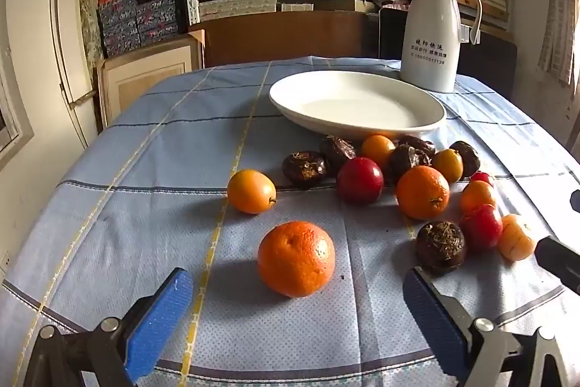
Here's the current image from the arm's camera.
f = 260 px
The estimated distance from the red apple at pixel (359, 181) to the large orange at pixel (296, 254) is 9.6cm.
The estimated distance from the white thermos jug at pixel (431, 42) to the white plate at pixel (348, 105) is 28.2cm.
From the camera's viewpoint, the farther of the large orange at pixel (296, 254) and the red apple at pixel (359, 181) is the red apple.
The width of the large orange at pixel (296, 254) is 4.5cm.
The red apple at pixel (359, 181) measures 4.0cm across.
